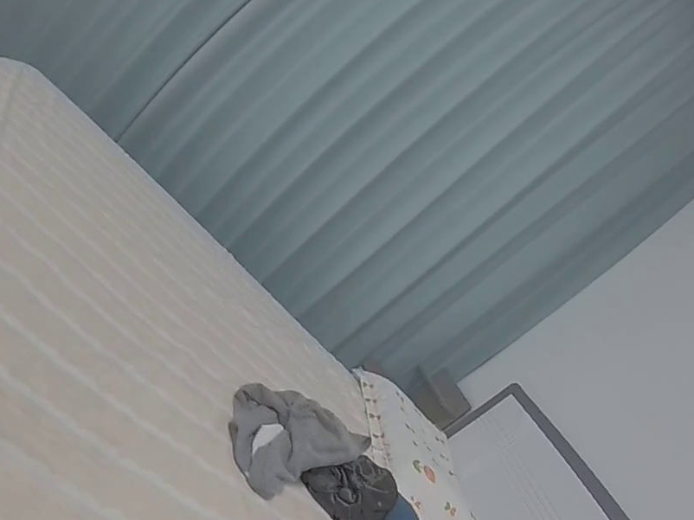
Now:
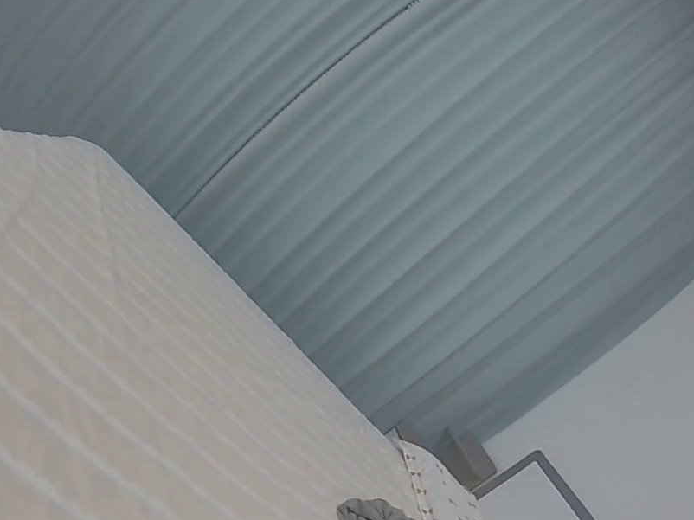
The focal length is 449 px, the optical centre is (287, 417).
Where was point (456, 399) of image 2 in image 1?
[426, 332]
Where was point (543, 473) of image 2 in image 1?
[521, 407]
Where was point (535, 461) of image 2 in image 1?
[511, 395]
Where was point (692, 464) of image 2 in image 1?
[686, 388]
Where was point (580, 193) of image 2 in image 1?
[553, 106]
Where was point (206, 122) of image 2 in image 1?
[148, 43]
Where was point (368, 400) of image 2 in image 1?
[329, 332]
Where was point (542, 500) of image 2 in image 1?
[519, 436]
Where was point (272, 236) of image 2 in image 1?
[218, 156]
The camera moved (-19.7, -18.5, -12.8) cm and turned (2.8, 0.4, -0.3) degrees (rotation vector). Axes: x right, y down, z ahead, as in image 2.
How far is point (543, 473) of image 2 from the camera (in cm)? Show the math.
In image 1: (521, 407)
Lens distortion: too large to triangulate
Depth ≈ 164.0 cm
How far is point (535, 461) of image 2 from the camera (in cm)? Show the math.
In image 1: (511, 395)
Lens distortion: too large to triangulate
Depth ≈ 171.4 cm
